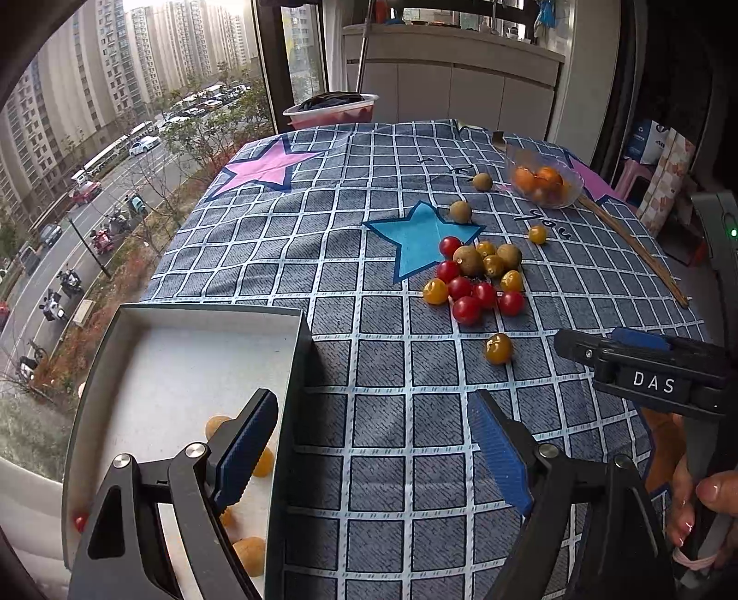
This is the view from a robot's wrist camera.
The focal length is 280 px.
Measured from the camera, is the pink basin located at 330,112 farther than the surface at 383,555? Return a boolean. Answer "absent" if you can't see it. true
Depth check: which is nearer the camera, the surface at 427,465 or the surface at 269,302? the surface at 427,465
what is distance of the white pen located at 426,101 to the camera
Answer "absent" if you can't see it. absent
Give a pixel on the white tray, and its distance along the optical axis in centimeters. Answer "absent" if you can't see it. 199,351, 20.9 centimeters
